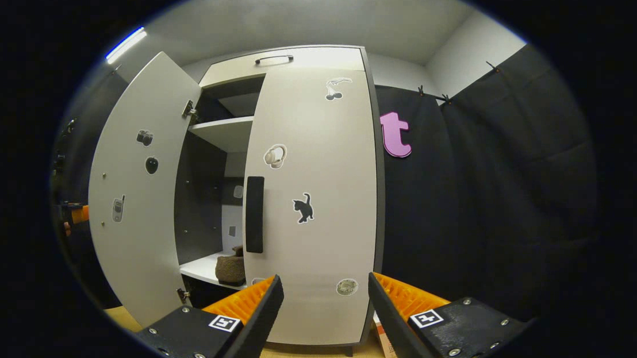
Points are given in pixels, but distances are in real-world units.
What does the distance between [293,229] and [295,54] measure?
22.11 inches

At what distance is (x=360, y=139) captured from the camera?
13.89 inches

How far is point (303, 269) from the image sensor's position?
300 mm

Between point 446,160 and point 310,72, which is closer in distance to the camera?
point 310,72

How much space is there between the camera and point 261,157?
1.140ft

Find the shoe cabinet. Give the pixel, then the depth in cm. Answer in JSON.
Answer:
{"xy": [291, 58], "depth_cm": 43.3}

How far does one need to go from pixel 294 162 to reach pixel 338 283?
10.91 inches

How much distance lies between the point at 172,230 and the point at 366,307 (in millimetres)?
516

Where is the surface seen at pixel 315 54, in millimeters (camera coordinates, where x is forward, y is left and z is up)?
(435, 9, 431)

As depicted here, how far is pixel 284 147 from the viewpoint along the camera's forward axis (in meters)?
0.35

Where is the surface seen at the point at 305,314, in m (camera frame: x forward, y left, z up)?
(0.277, 0.028, -0.312)

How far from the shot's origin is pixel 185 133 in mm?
416

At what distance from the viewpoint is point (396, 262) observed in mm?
713

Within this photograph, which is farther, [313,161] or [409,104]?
[409,104]

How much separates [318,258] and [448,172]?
853 mm

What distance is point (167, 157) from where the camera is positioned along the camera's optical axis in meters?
0.34

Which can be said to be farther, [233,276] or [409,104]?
[409,104]

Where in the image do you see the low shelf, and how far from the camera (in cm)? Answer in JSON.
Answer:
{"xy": [199, 269], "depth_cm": 37.7}

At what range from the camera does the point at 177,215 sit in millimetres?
392
